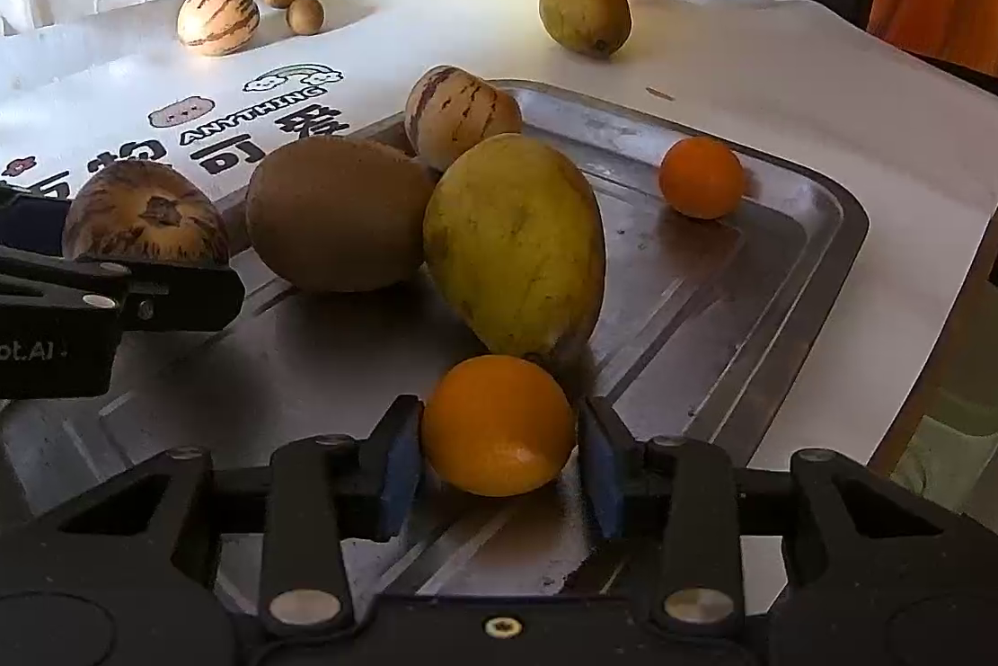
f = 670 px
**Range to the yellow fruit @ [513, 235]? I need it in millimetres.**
I'd say 170 millimetres.

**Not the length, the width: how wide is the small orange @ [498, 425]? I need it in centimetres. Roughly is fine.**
Around 3 centimetres across.

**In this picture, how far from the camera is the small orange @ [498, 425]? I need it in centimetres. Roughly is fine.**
It's 13 centimetres away.

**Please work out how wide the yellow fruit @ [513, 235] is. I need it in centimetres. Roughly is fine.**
It measures about 6 centimetres.

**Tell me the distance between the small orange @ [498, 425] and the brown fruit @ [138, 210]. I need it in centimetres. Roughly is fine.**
Around 11 centimetres.

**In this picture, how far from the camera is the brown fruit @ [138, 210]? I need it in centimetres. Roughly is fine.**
16 centimetres.

